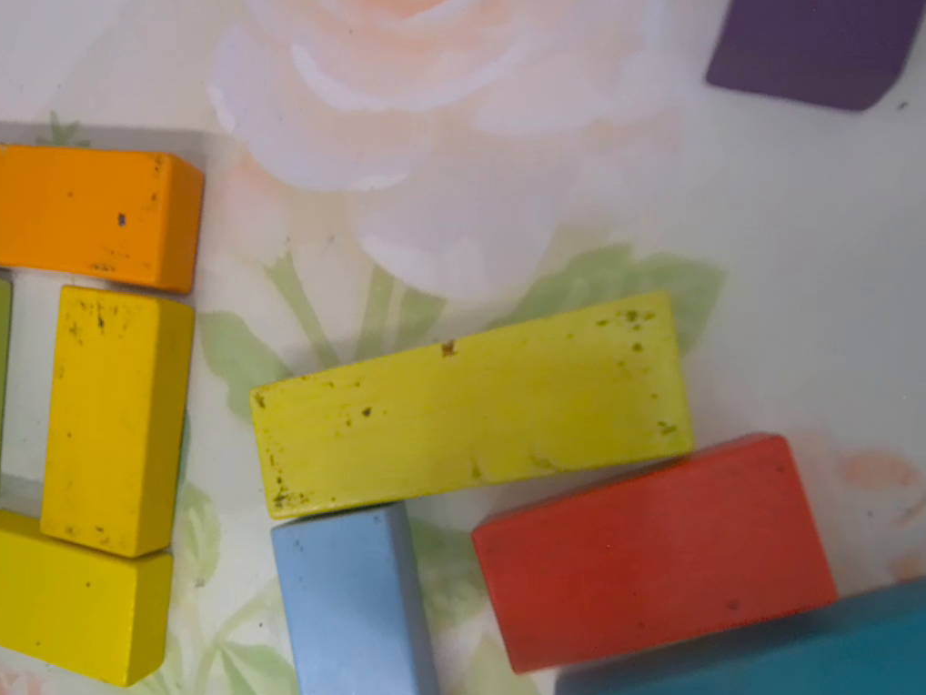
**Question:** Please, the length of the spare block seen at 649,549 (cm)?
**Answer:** 5.9 cm

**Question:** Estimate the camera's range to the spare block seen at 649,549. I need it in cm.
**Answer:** 11.6 cm

